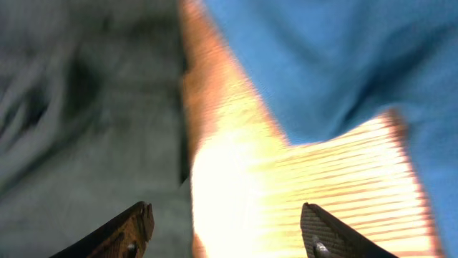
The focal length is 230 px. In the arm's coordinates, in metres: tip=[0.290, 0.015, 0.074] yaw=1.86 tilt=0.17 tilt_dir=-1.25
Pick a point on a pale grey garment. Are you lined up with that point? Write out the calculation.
Pale grey garment: pixel (93, 160)
Where the gripper would land: (247, 126)
Error right in the image ≈ -0.142 m
Error up in the image ≈ -0.046 m
Image right, in the arm's axes = (cos(yaw), sin(yaw)) = (cos(1.86), sin(1.86)) = (-0.285, 0.958)
Image up, in the arm's axes = (-sin(yaw), cos(yaw)) = (-0.958, -0.285)
Move = error right · image right + error up · image up = -0.142 · (-0.285, 0.958) + (-0.046) · (-0.958, -0.285) = (0.085, -0.123) m
Goal = tip + move = (0.290, 0.015) + (0.085, -0.123) = (0.375, -0.108) m
Distance to move = √(0.085² + (-0.123)²) = 0.150 m
Lined up (within 0.02 m)? 0.150 ≥ 0.02, so no
